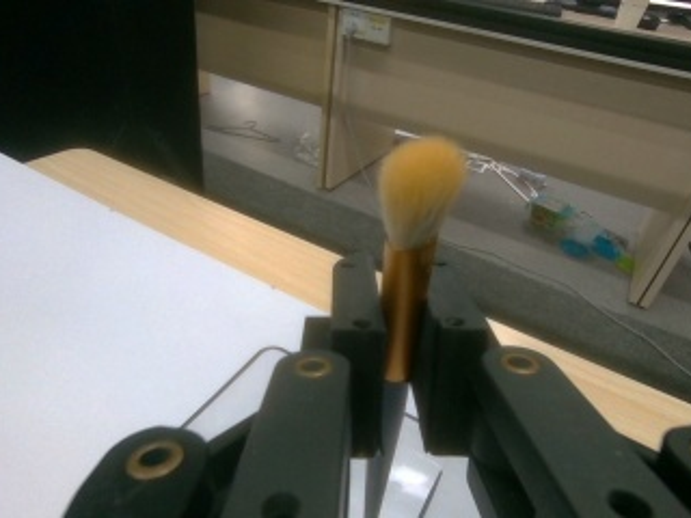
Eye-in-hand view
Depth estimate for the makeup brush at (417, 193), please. 0.08 m
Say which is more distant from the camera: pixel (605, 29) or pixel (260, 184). pixel (260, 184)
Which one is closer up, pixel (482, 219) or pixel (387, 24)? pixel (387, 24)
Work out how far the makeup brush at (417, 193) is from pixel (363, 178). 2.01 m
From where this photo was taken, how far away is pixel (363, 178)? 2.06 m
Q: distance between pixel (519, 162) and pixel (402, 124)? 0.42 m
